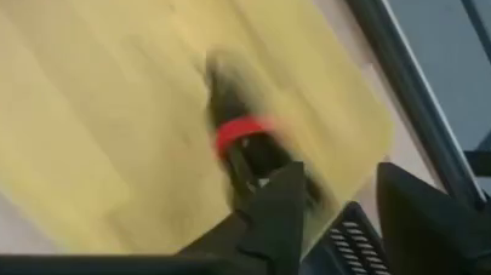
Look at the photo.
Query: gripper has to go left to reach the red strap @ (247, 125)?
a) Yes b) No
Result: a) Yes
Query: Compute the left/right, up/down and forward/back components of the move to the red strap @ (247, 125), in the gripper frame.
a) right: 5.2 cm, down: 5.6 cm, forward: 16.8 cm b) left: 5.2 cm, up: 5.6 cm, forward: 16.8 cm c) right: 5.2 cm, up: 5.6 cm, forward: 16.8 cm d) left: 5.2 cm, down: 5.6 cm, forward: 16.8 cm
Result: d) left: 5.2 cm, down: 5.6 cm, forward: 16.8 cm
